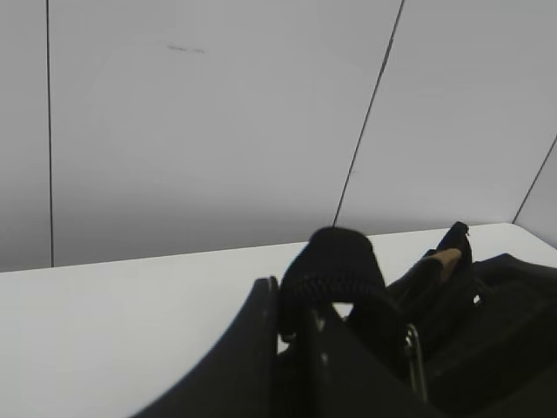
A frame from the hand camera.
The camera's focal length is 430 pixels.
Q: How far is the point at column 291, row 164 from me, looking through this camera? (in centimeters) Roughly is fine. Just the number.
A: 64
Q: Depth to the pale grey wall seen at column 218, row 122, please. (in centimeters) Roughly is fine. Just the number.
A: 57
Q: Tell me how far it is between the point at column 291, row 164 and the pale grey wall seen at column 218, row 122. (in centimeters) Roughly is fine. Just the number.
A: 13
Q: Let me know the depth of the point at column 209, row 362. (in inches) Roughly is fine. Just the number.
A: 3
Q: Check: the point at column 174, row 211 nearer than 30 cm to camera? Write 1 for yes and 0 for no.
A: 0
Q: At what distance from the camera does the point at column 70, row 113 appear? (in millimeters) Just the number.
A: 501
